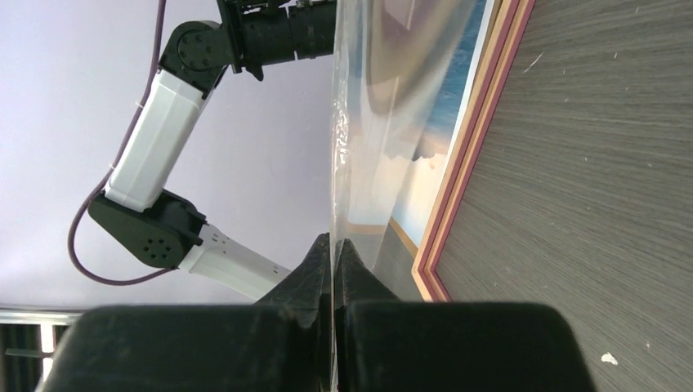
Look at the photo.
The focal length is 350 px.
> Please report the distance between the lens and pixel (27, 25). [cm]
65.7 cm
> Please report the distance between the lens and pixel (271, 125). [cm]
78.8 cm
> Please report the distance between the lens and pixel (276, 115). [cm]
78.2 cm
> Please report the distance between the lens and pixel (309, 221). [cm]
88.5 cm
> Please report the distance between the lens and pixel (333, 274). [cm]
9.9 cm
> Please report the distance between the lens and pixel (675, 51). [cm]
19.9 cm
